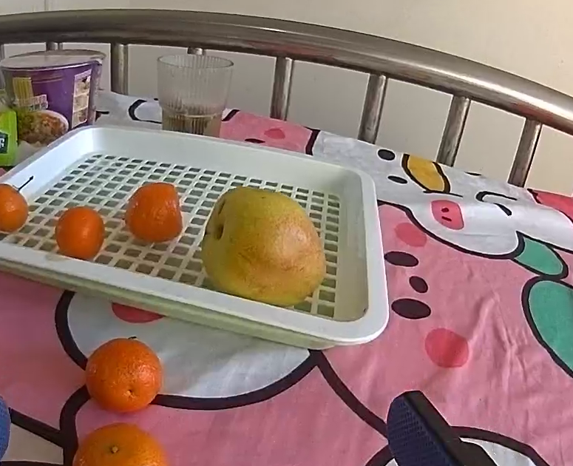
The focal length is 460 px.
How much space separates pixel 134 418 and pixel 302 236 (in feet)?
0.441

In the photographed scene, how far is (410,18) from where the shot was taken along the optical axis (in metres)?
1.503

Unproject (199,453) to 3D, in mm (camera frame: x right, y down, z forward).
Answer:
(-39, 108, 202)

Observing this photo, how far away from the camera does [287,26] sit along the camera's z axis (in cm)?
63.8

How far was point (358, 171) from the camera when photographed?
1.481 feet

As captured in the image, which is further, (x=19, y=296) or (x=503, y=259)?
(x=503, y=259)

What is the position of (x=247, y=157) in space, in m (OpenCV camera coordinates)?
(-0.038, -0.077, 0.455)

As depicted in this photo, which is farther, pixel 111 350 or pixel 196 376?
pixel 196 376

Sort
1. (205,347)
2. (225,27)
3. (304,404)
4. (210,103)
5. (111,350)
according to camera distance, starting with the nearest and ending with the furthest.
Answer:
(111,350) < (304,404) < (205,347) < (210,103) < (225,27)

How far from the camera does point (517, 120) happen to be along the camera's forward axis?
5.169 ft

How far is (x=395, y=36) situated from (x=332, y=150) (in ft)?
3.917

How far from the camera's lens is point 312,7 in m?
1.551

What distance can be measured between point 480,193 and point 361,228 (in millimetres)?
293

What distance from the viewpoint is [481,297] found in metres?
0.362

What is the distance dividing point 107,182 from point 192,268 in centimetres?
15.5

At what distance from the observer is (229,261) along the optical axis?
0.251 m

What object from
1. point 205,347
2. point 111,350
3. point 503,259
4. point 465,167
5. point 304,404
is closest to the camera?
point 111,350

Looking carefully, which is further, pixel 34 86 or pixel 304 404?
pixel 34 86

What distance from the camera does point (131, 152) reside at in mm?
460

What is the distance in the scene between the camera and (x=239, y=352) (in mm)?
264

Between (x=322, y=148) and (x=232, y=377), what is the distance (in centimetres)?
40.2

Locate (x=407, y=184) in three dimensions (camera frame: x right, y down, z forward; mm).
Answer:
(149, -59, 543)

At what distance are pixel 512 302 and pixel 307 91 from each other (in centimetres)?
144.2
